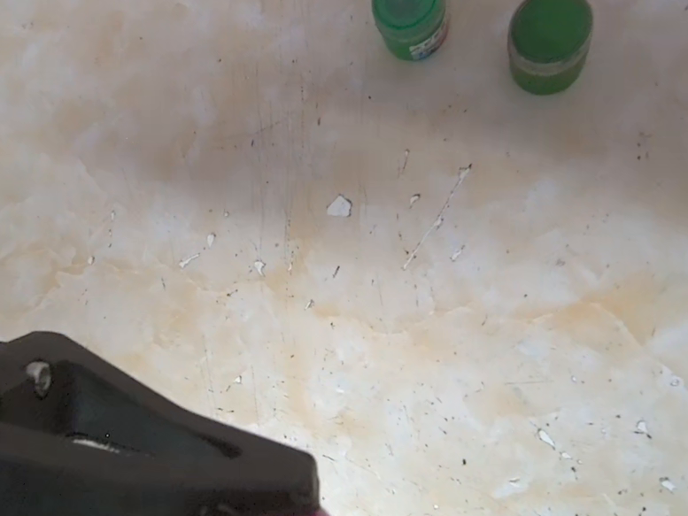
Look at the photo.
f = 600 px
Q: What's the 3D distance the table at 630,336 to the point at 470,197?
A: 3.7 in
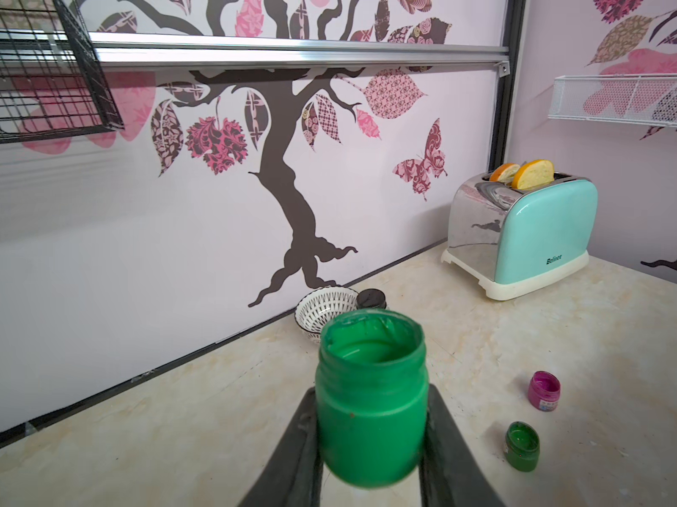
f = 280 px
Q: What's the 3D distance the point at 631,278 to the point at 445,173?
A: 17.8 in
